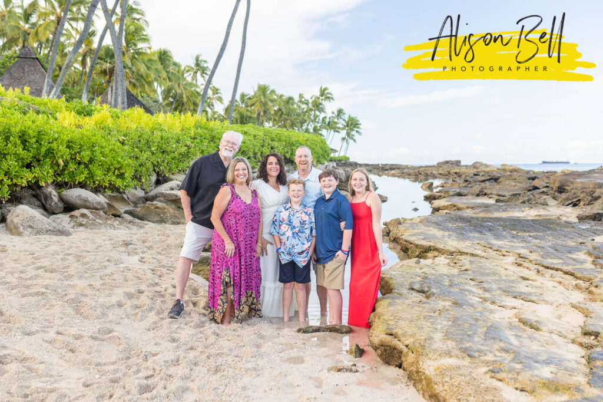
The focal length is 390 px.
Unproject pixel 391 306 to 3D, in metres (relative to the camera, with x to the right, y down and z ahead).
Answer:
(1.00, 1.17, 4.38)

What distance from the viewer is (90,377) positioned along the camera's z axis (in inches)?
129

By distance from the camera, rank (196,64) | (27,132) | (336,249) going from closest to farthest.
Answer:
(336,249) < (27,132) < (196,64)

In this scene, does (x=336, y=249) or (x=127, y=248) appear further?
(x=127, y=248)

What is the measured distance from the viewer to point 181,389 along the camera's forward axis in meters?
3.22

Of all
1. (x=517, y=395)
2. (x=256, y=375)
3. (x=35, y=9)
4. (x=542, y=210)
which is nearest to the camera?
(x=517, y=395)

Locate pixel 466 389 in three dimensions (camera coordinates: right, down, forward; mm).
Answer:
(1190, 1365, 2848)

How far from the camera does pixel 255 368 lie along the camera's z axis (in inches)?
143

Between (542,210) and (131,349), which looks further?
(542,210)

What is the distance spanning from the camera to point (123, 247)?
6.91m

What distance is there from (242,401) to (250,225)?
6.32ft

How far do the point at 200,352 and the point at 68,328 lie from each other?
1372mm

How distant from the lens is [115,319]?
4.36 metres

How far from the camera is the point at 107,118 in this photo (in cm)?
978

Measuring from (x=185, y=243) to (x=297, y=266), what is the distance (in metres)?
1.40

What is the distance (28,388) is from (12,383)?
14 centimetres

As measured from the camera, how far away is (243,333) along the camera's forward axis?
14.3ft

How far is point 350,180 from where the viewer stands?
4.91m

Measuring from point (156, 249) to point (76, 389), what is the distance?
4.27 meters

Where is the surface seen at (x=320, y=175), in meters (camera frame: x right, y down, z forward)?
(0.23, -0.30, 4.68)

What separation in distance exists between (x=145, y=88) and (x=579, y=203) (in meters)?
37.1

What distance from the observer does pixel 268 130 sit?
21.0 meters

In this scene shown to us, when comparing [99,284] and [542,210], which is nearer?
[99,284]
